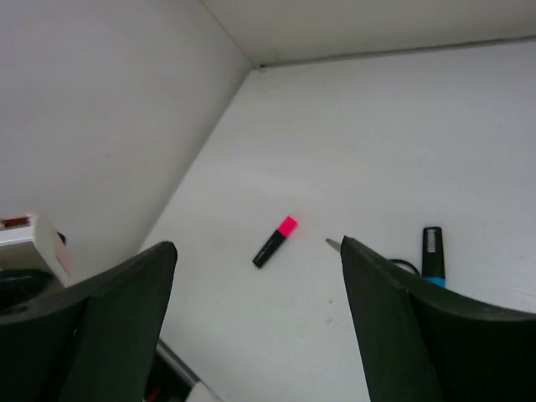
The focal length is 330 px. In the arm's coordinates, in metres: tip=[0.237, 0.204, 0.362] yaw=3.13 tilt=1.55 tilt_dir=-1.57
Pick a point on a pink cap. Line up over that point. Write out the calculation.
Pink cap: pixel (289, 224)
Going straight down, the gripper lands at: (427, 375)
Error right in the image ≈ -0.154 m
Error up in the image ≈ 0.253 m
Image right, in the arm's axes = (cos(yaw), sin(yaw)) = (cos(3.13), sin(3.13)) = (-1.000, 0.012)
Image up, in the arm's axes = (-sin(yaw), cos(yaw)) = (-0.012, -1.000)
Move = error right × image right + error up × image up = -0.154 × (-1.000, 0.012) + 0.253 × (-0.012, -1.000) = (0.151, -0.255) m
Goal = tip + move = (0.237, 0.204) + (0.151, -0.255) = (0.388, -0.051) m
Length of the move = √(0.151² + (-0.255)²) = 0.296 m
Lined up already (within 0.02 m)? 0.296 ≥ 0.02, so no
